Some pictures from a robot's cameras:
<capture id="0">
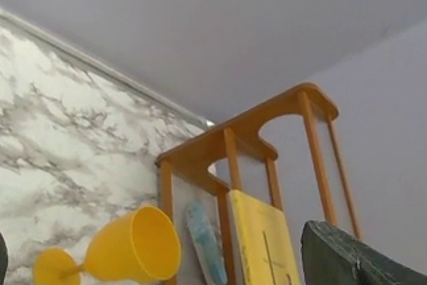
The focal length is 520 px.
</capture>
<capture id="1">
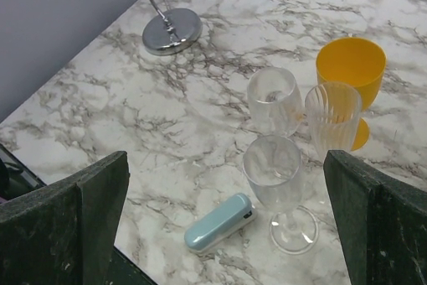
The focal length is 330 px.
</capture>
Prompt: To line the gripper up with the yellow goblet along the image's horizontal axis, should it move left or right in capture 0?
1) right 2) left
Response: 2)

